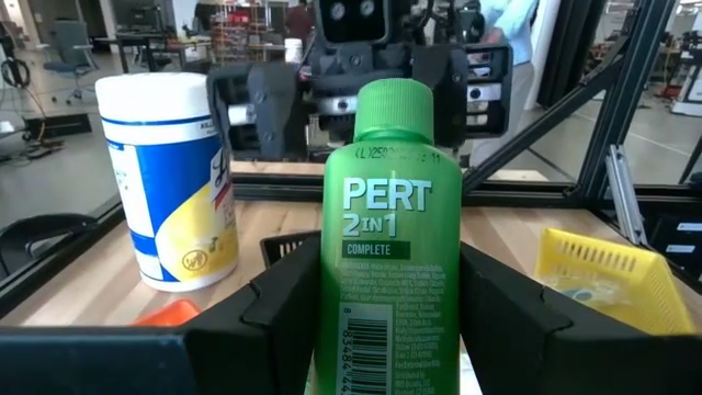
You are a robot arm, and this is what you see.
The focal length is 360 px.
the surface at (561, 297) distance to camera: 7 cm
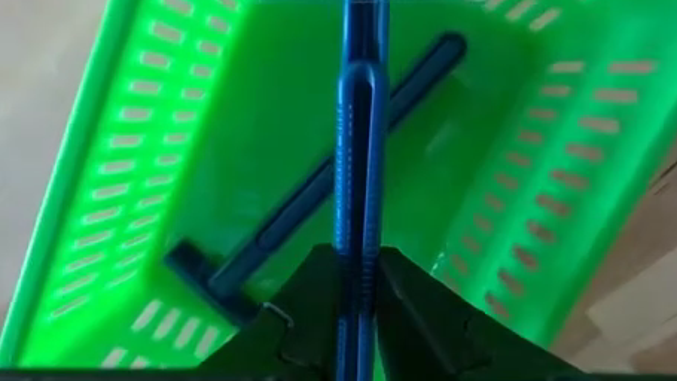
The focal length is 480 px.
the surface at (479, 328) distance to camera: 7 cm
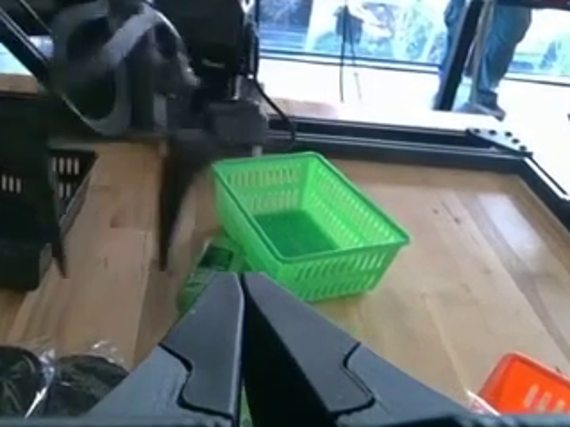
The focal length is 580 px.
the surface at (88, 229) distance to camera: 49 cm
